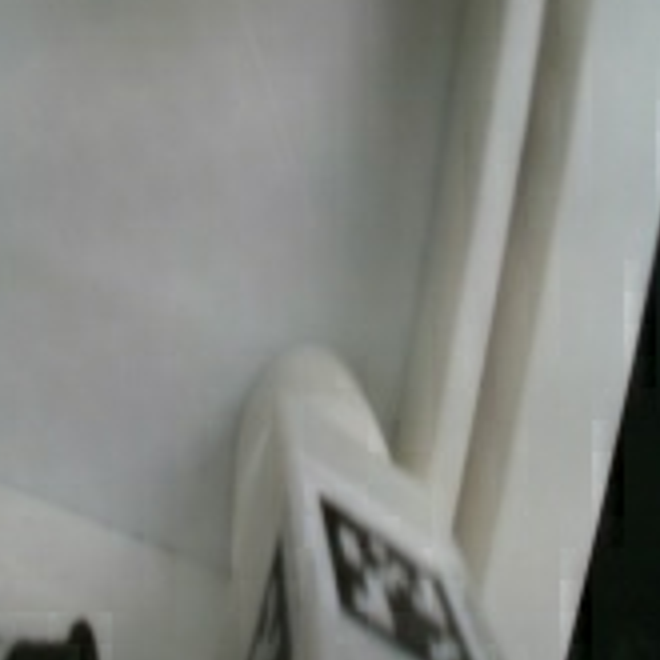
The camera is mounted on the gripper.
Q: Give me the depth of the leg at [358, 570].
A. 83 mm B. 40 mm C. 170 mm
A: A
Q: Let me know the depth of the point at [358, 590].
A. 130 mm B. 80 mm C. 49 mm
A: B
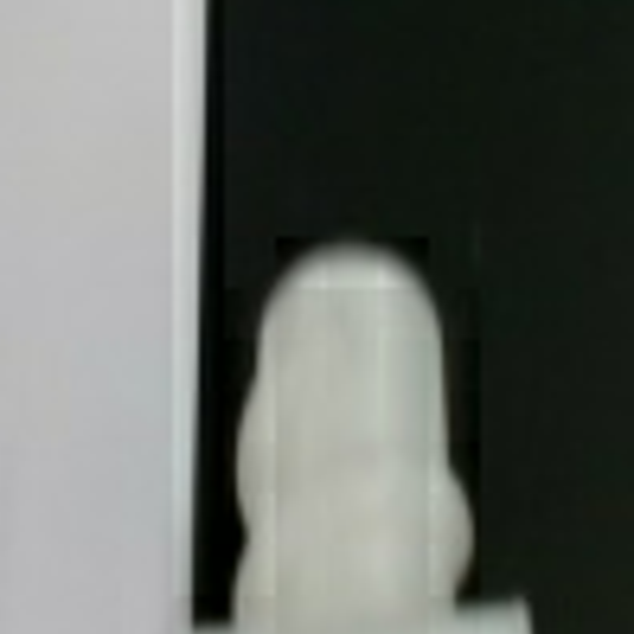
Q: Give me the depth of the marker board at [16, 496].
A. 263 mm B. 61 mm C. 126 mm D. 547 mm
A: C
Q: Let me know the depth of the point at [317, 182].
A. 444 mm B. 79 mm C. 140 mm D. 250 mm
A: C
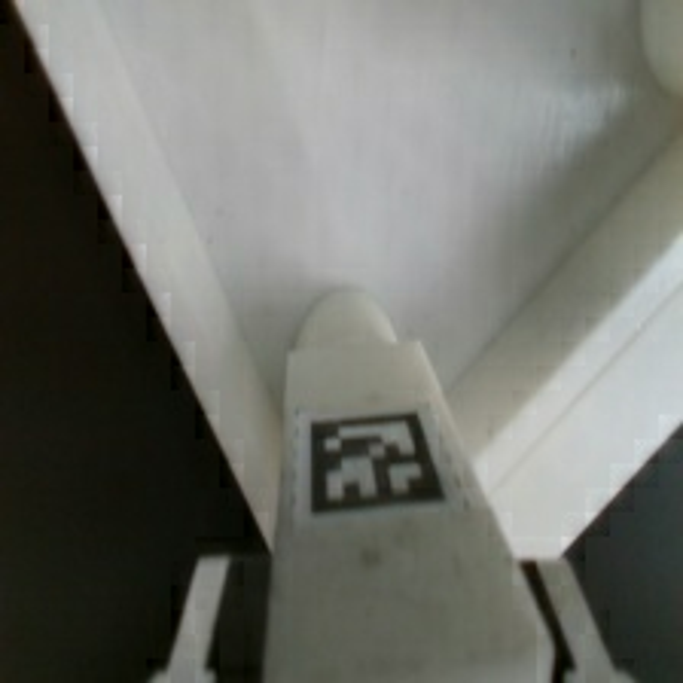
Q: Give me the depth of the point at [602, 83].
A. 133 mm B. 61 mm C. 28 mm D. 291 mm
A: A
Q: Let me know the depth of the point at [504, 501].
A. 122 mm B. 213 mm
A: A
